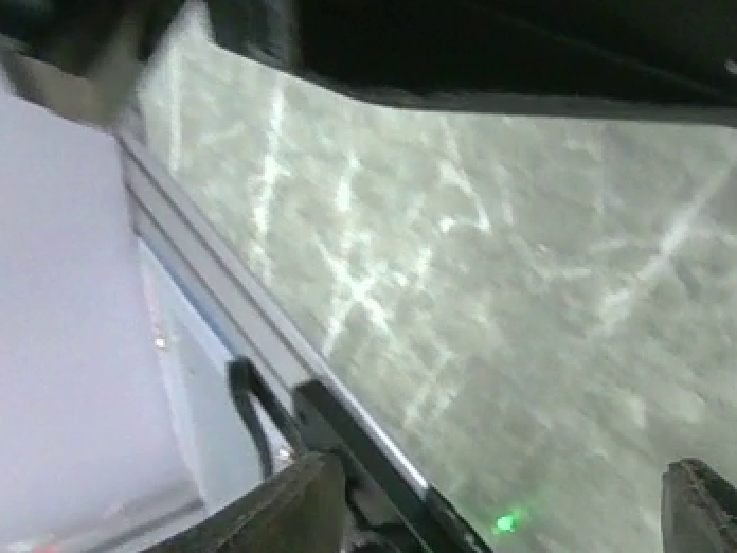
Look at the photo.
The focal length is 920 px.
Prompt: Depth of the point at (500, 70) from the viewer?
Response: 10.2 cm

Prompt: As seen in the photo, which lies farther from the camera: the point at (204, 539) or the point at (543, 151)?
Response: the point at (543, 151)

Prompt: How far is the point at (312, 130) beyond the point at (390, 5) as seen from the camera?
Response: 20.8 cm

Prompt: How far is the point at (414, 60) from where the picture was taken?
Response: 10.3 cm

